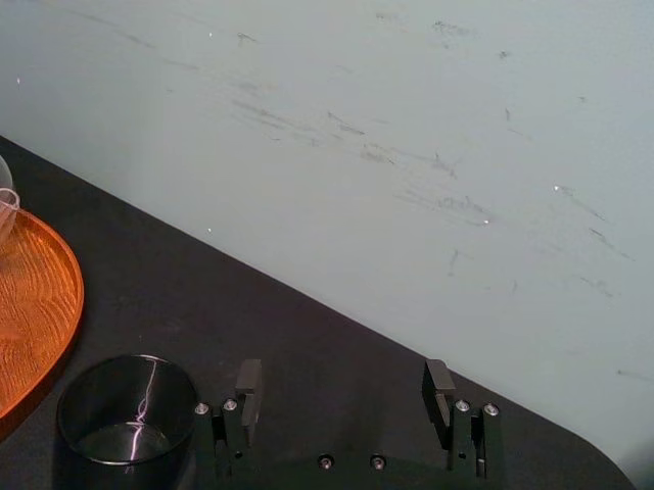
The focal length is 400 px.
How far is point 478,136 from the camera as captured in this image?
34.2 cm

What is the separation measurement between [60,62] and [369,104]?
1.162 ft

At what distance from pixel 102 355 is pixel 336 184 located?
24.5 cm

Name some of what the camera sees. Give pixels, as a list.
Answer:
- glass (128,419)

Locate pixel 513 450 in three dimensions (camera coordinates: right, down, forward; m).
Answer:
(0.160, 0.173, 0.346)

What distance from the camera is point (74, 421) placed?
208mm

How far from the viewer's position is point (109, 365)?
21.6 cm

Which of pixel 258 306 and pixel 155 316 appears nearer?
pixel 155 316

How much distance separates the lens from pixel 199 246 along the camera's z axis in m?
0.454

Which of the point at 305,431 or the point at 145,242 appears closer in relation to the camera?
the point at 305,431

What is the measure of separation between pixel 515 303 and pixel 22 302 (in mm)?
413

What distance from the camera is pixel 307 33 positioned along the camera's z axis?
0.355 meters

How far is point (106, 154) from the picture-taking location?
0.467m

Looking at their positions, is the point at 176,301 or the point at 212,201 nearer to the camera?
the point at 176,301

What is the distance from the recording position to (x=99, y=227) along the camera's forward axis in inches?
16.45

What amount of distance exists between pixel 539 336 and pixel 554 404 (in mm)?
80

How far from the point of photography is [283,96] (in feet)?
1.246

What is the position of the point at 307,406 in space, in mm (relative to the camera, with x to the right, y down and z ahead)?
(-17, 120, 309)
